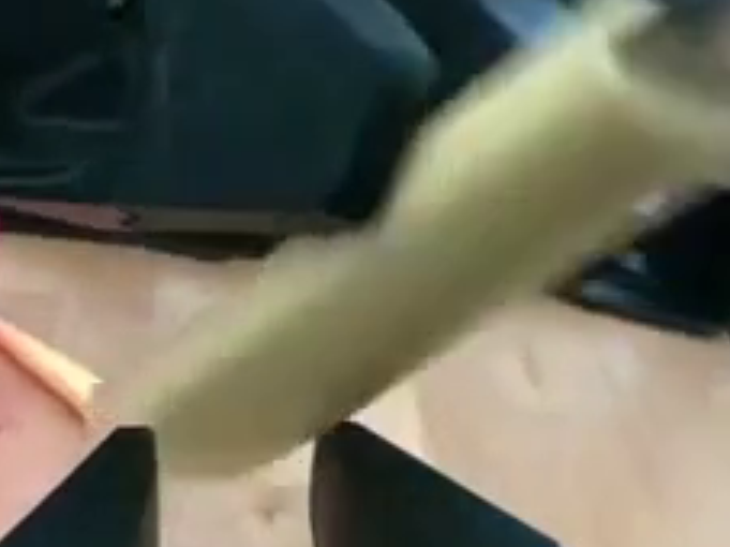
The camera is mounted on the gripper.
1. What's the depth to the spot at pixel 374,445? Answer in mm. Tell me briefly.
It's about 101 millimetres away.
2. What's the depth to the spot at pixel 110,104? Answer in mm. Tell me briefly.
It's about 107 millimetres away.
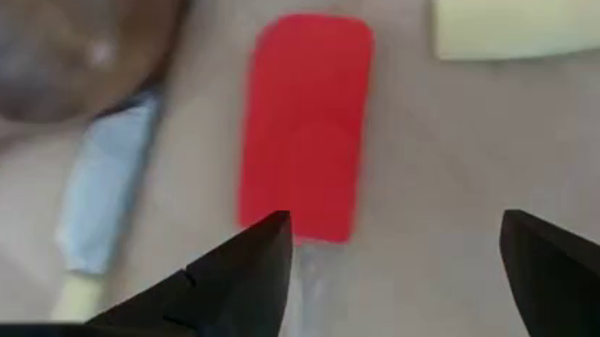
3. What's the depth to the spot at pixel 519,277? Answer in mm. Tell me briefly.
It's about 93 millimetres away.
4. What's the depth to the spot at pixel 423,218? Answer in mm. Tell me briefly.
It's about 133 millimetres away.
